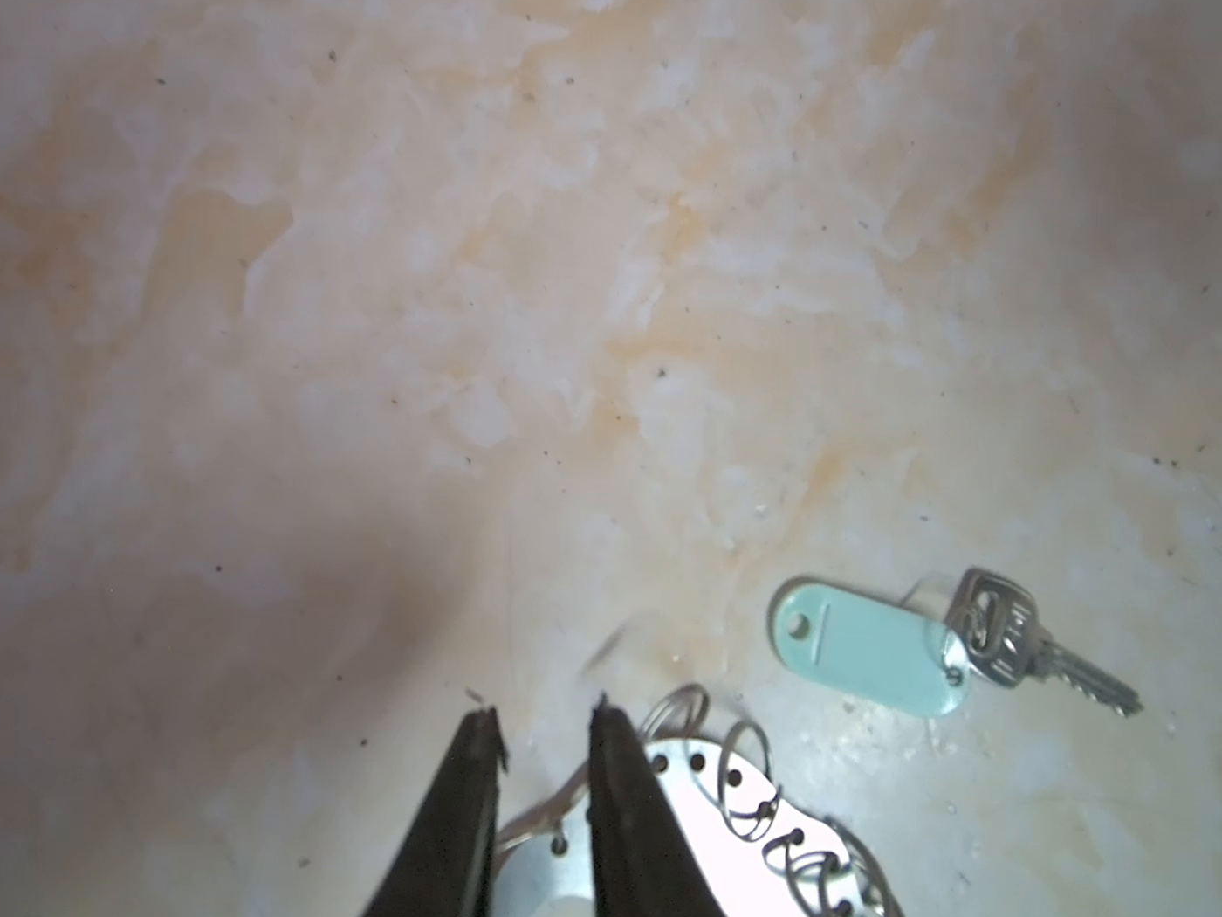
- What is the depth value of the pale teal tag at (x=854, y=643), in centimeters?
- ~14.8 cm
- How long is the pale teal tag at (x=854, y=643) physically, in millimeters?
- ~52 mm
